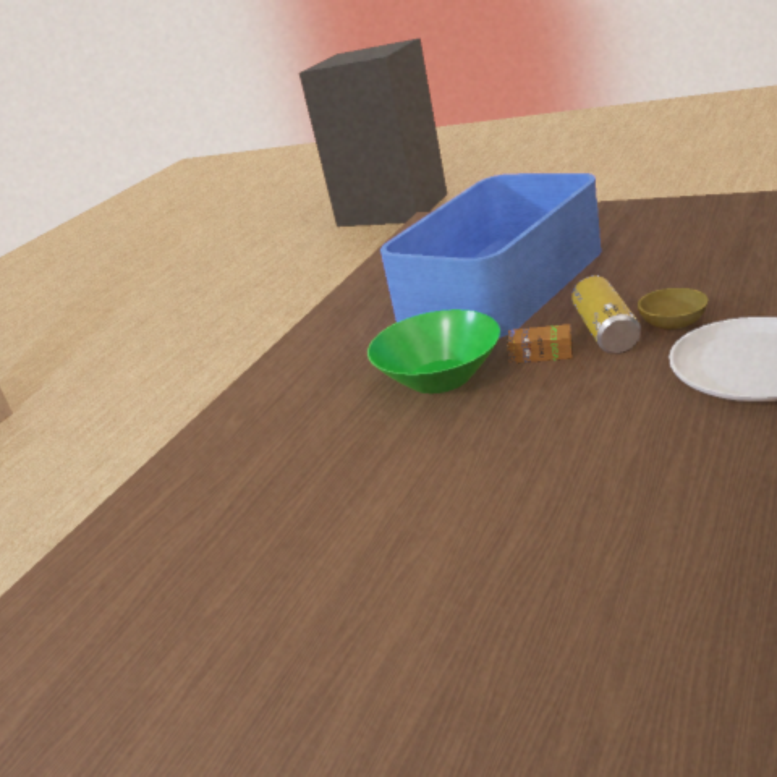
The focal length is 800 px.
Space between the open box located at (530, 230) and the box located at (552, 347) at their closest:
1.7 inches
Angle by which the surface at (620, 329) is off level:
89°
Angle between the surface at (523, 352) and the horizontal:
90°
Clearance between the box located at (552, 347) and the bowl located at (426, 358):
0.7 inches
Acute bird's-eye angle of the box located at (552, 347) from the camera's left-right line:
11°
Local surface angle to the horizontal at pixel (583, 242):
90°
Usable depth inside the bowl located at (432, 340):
2.1 inches
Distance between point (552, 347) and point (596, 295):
3.7 inches
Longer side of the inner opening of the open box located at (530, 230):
12.5 inches
